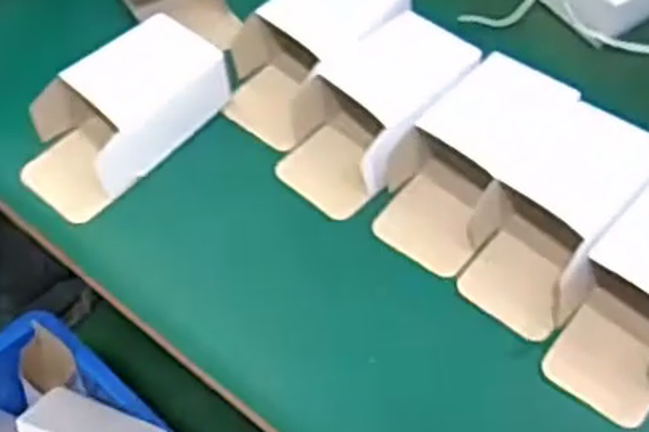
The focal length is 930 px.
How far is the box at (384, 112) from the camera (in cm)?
61.2
